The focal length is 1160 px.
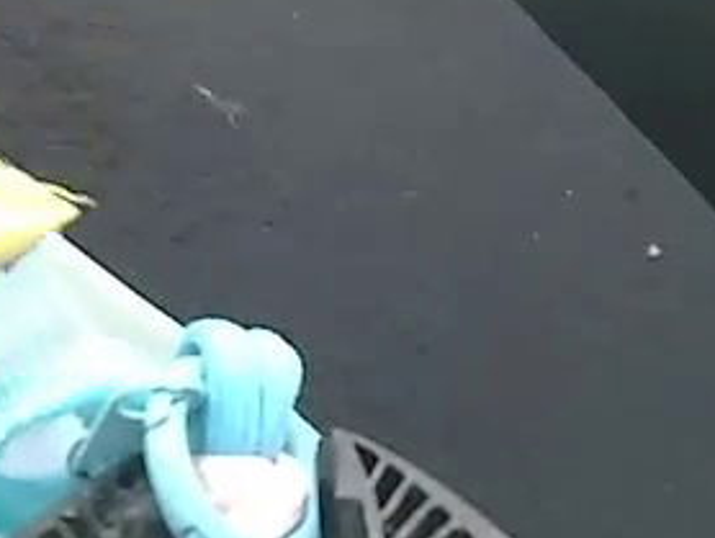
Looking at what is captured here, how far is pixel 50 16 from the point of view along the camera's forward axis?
42.5cm

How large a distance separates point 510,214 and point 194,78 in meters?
0.131

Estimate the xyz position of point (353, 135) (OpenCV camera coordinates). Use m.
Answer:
(-0.002, -0.051, 0.446)

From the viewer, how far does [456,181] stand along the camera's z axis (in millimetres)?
451

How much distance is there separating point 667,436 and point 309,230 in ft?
0.470

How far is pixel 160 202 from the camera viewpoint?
387 millimetres

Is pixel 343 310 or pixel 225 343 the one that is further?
pixel 343 310

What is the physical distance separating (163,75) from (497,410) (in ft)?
0.563

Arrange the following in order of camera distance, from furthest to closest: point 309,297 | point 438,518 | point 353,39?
point 353,39, point 309,297, point 438,518

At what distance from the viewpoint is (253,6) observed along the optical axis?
473 millimetres

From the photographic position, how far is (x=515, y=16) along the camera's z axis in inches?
21.33

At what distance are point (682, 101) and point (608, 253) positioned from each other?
32.8 centimetres

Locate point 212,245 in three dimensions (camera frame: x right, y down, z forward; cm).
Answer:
(-4.8, -0.8, 38.4)

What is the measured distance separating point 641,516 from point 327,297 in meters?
0.124

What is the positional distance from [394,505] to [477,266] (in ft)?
1.017

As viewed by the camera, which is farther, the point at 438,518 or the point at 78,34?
the point at 78,34

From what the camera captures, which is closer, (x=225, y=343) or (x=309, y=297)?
(x=225, y=343)

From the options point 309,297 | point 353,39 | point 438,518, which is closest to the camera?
point 438,518

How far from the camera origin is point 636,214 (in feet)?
1.577

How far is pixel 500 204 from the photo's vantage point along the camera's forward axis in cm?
45.3

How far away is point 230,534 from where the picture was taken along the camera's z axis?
0.123m

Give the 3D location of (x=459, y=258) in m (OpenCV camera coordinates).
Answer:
(0.037, -0.004, 0.424)

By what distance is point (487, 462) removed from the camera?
0.370 meters
